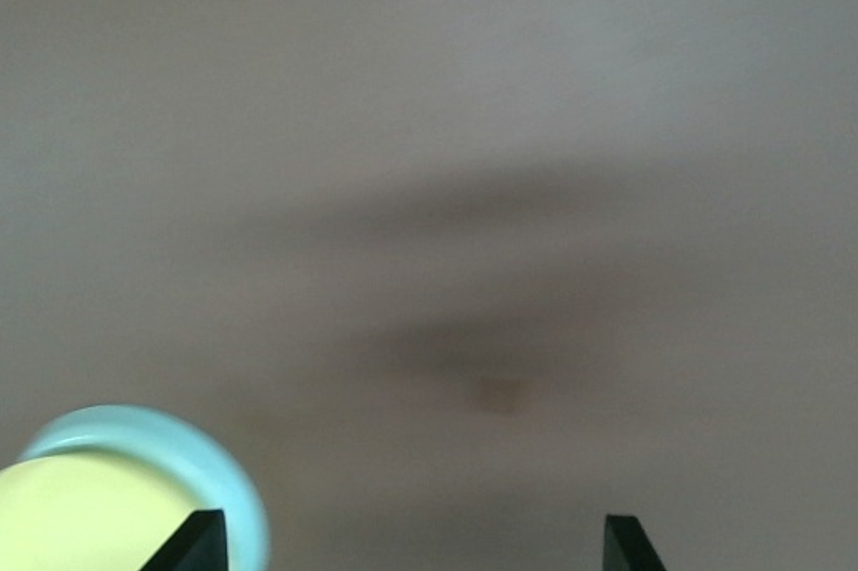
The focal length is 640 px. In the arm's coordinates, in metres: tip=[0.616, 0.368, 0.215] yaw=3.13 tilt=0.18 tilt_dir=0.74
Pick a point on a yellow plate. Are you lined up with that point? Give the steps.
Yellow plate: pixel (52, 540)
Spot straight below the gripper: (491, 304)
Offset right in the image ≈ -0.277 m
Offset up in the image ≈ -0.148 m
Image right, in the arm's axes = (cos(yaw), sin(yaw)) = (cos(3.13), sin(3.13)) = (-1.000, 0.012)
Image up, in the arm's axes = (-sin(yaw), cos(yaw)) = (-0.012, -1.000)
Move = offset right × image right + offset up × image up = -0.277 × (-1.000, 0.012) + (-0.148) × (-0.012, -1.000) = (0.279, 0.145) m
New position = tip + move = (0.616, 0.368) + (0.279, 0.145) = (0.895, 0.513) m
Length of the move = √(0.279² + 0.145²) = 0.314 m
Lined up (within 0.02 m)? 0.314 ≥ 0.02, so no
